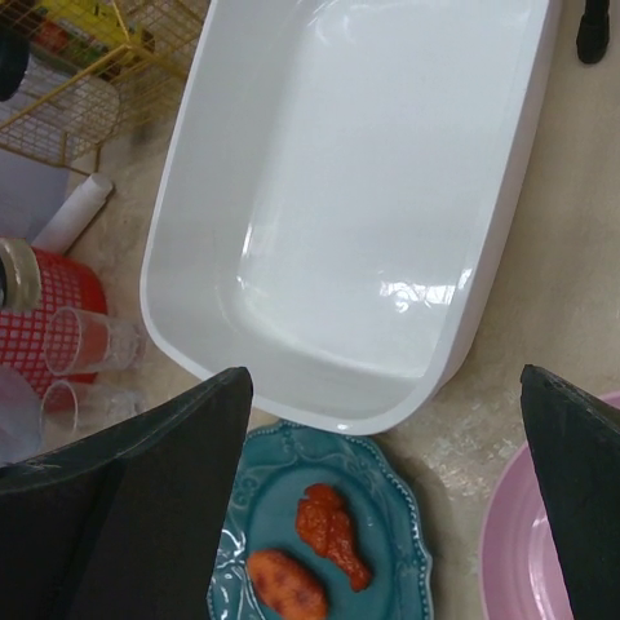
[request] To move the bottle at <3, 277> off the picture by the shortest route, should it be slid right or left? Answer in JSON.
[reply] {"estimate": "left"}
[request] If I poke the bottle at <3, 277> on its right side, will it slide toward the centre of the photo? Answer in JSON.
[reply] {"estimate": "no"}
